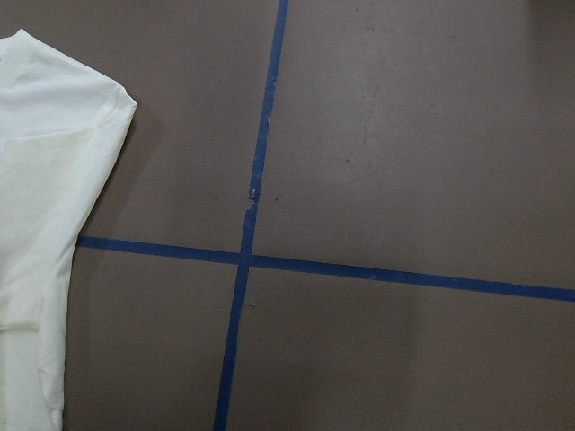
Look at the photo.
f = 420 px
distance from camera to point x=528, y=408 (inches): 13.1
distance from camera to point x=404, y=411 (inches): 13.1
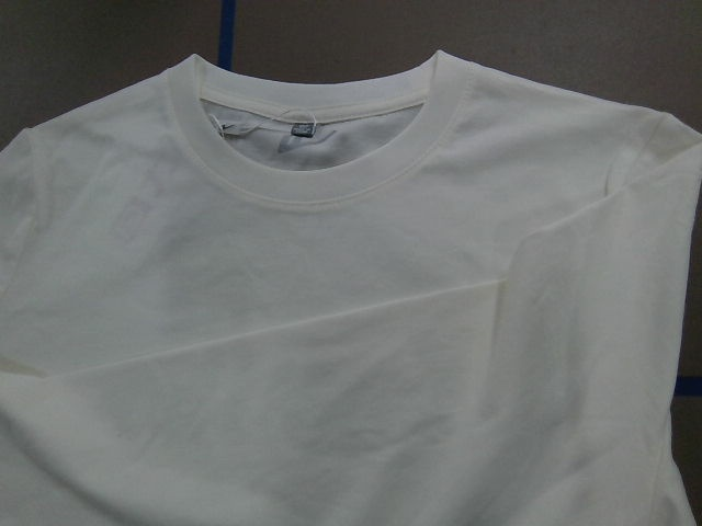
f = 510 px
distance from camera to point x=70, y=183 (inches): 13.7
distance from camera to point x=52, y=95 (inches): 14.4
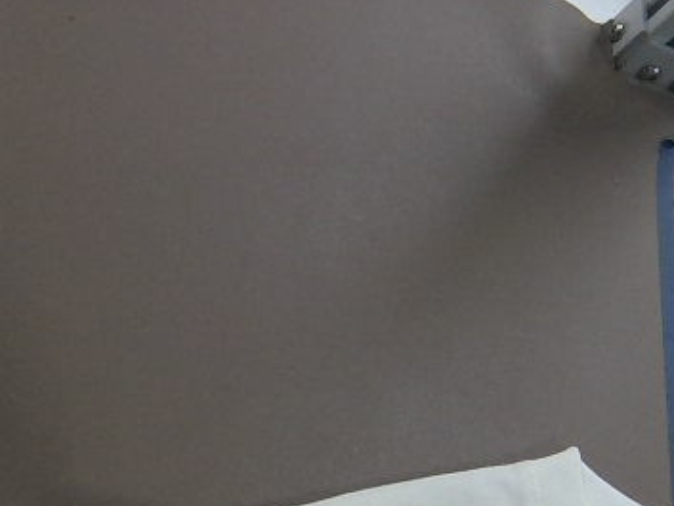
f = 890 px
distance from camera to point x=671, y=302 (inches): 15.9
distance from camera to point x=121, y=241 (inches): 12.0
